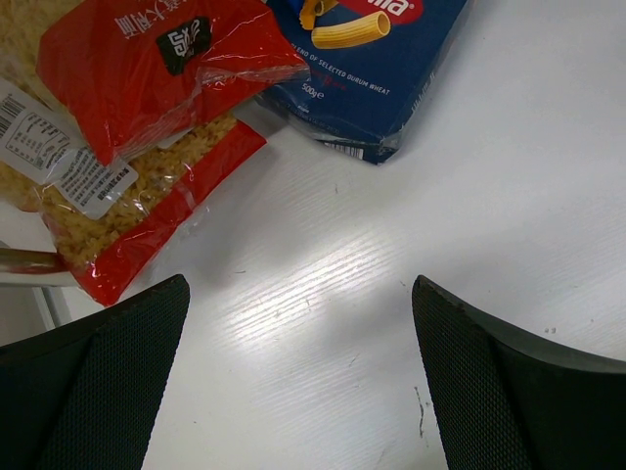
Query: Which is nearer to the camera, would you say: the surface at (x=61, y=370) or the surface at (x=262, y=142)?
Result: the surface at (x=61, y=370)
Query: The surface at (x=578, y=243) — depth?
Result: around 31.2 centimetres
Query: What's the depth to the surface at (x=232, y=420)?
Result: around 34.0 centimetres
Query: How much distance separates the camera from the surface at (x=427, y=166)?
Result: around 34.0 centimetres
